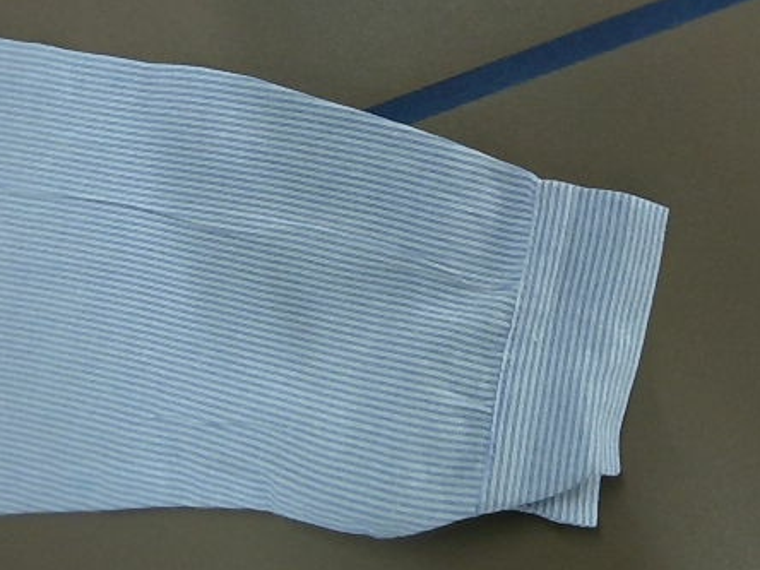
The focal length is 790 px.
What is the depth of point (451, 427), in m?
0.244
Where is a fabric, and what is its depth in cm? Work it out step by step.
Location: (185, 286)
Endpoints: (261, 509), (279, 88)
Size in pixels = √((279 - 261)² + (509 - 88)²) = 421 px
Actual size ≈ 13.9 cm
Depth = focal length · actual size / size in pixels = 790 · 13.9 / 421 = 26.1 cm
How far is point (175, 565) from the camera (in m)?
0.268
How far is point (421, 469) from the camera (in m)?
0.244
